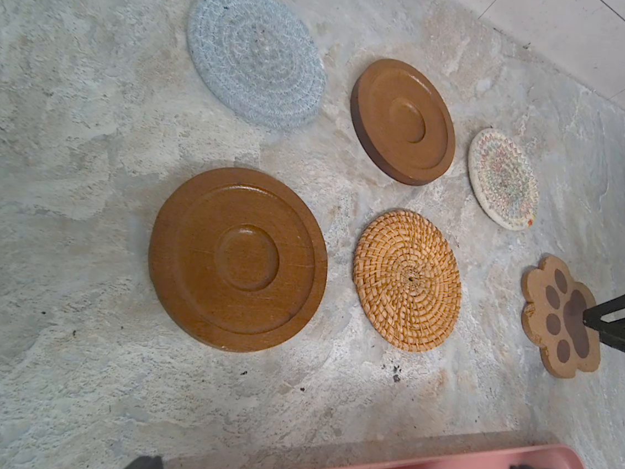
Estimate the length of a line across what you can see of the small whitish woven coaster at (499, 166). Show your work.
Actual size: about 10.4 cm
Opposite edges: (483, 130), (521, 229)
Size in pixels = sqrt((521 - 483)^2 + (229 - 130)^2) = 106 px
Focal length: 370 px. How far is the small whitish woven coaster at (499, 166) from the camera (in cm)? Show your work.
Depth = focal length * actual size / size in pixels = 370 * 10.4 / 106 = 36.3 cm
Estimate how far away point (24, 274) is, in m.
0.18
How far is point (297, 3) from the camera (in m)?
0.31
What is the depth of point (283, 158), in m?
0.27
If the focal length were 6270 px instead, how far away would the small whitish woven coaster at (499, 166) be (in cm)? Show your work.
Depth = focal length * actual size / size in pixels = 6270 * 10.4 / 106 = 615.2 cm
